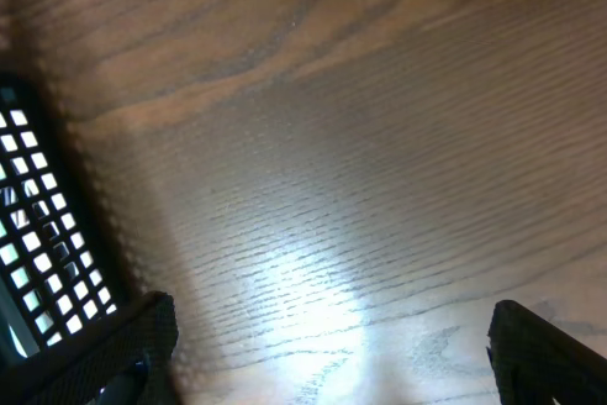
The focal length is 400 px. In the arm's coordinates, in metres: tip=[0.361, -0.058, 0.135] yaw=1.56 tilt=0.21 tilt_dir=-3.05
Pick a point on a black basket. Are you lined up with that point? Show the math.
Black basket: pixel (6, 208)
Spot straight below the gripper: (336, 185)
Offset right in the image ≈ -0.155 m
Offset up in the image ≈ 0.000 m
Image right, in the arm's axes = (cos(yaw), sin(yaw)) = (cos(1.56), sin(1.56)) = (0.011, 1.000)
Image up, in the arm's axes = (-sin(yaw), cos(yaw)) = (-1.000, 0.011)
Move = offset right × image right + offset up × image up = -0.155 × (0.011, 1.000) + 0.000 × (-1.000, 0.011) = (-0.002, -0.155) m
Goal = tip + move = (0.361, -0.058) + (-0.002, -0.155) = (0.359, -0.213) m
Length of the move = √((-0.002)² + (-0.155)²) = 0.155 m
Lined up (within 0.02 m)? 0.155 ≥ 0.02, so no
